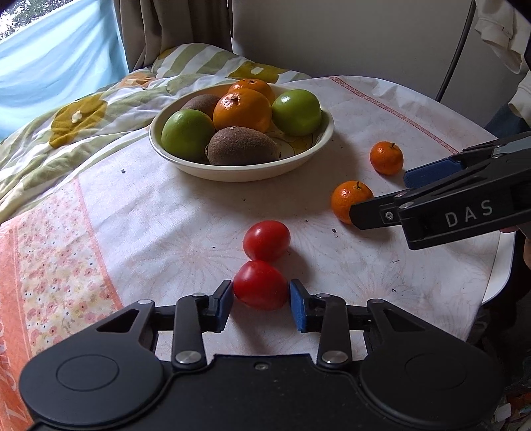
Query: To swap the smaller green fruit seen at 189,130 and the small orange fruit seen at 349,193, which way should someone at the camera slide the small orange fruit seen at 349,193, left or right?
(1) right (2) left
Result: (2)
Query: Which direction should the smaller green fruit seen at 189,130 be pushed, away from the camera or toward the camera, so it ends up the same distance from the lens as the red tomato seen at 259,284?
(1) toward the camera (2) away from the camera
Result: (1)
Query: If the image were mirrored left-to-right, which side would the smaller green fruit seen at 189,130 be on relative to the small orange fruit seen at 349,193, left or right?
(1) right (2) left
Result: (1)
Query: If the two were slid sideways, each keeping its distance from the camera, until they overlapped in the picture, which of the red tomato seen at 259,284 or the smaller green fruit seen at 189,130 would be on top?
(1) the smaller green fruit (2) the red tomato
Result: (2)
